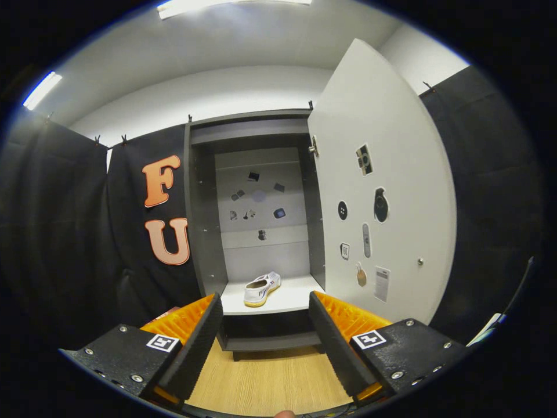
Input: Locate the shoe cabinet and estimate the distance from the camera (cm). Return JSON.
Output: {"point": [261, 203], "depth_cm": 76.3}
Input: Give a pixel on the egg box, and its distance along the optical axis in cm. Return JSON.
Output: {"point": null, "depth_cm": null}
Input: So how far away from us is the surface at column 382, row 305 in this picture (cm)? Return JSON.
Output: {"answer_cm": 21.3}
